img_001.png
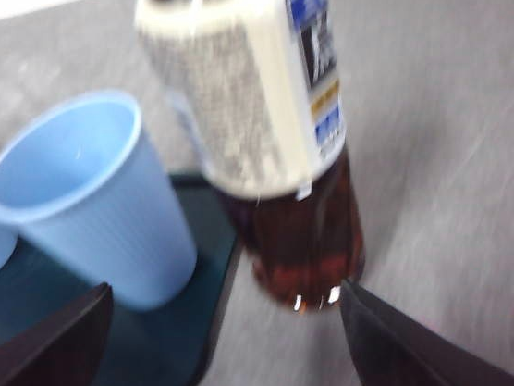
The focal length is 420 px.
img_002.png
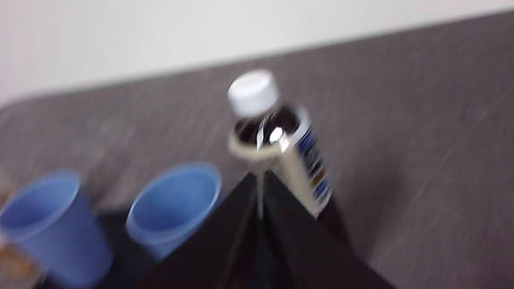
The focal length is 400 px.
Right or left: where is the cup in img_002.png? left
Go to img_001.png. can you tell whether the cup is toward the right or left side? left
